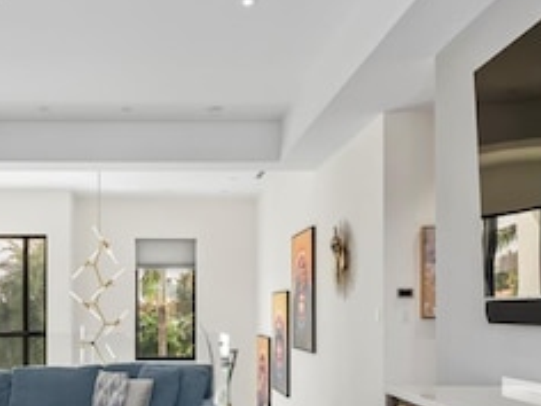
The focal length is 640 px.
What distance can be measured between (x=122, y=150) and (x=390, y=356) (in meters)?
3.00

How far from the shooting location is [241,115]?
602 cm

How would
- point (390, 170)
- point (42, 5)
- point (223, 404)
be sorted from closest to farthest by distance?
point (42, 5), point (390, 170), point (223, 404)

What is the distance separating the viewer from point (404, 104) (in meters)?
4.79

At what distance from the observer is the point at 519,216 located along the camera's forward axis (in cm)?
282

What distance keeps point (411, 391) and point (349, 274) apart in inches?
104

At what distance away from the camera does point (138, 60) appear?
4.54 metres

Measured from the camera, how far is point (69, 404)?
13.7ft

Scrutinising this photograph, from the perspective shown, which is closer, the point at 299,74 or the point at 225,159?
the point at 299,74

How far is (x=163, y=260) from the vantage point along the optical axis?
28.9 ft

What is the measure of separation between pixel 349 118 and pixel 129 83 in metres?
1.68

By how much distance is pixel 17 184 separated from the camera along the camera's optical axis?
25.2 ft

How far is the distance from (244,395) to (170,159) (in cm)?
445

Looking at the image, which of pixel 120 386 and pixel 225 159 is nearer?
pixel 120 386

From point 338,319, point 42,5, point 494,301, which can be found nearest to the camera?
point 494,301

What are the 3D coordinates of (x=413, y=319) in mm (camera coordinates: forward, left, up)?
(4869, -1016, -882)

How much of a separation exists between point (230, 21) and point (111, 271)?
5270 mm

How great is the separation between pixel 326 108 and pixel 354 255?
1.43m

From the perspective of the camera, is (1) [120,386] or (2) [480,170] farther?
(1) [120,386]

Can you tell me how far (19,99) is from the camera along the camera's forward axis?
5238mm

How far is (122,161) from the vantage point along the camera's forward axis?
5.97 m

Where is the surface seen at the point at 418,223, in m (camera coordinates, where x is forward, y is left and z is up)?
(4.96, -1.04, -0.18)

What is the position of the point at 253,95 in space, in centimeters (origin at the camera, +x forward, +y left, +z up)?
(546, 18, 85)
